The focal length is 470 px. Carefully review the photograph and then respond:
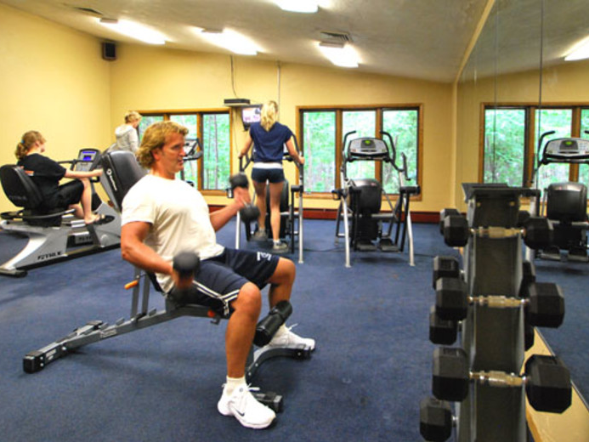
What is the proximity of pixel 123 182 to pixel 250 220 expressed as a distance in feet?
2.97

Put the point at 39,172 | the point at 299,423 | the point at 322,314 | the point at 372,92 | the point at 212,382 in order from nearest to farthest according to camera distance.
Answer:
the point at 299,423, the point at 212,382, the point at 322,314, the point at 39,172, the point at 372,92

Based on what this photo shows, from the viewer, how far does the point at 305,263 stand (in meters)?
4.82

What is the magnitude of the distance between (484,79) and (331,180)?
14.1ft

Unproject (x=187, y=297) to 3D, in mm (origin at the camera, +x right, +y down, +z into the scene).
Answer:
(-426, 306, 1867)

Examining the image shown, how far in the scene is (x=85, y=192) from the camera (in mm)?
5048

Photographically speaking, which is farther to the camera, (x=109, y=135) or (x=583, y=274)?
(x=109, y=135)

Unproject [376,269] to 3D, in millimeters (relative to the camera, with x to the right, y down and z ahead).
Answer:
(796, 464, 4565)

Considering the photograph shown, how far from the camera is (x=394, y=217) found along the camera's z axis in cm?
516

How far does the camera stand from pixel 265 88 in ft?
27.5

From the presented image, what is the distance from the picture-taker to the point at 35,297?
3.63m

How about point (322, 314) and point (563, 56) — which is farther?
point (322, 314)

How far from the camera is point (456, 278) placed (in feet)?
4.44

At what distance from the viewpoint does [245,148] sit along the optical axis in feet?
16.6

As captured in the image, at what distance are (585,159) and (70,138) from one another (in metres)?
8.04

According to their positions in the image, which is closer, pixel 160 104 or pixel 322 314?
pixel 322 314

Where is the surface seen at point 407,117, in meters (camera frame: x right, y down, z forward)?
(1.91, -1.75, 8.01)

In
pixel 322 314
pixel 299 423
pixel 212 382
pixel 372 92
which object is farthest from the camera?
pixel 372 92

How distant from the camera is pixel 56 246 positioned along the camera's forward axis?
4810 mm

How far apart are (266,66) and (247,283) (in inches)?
277

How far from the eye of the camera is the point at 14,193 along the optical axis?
448 centimetres

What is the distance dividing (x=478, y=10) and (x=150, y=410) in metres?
4.10

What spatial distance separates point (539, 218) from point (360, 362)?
4.72 ft
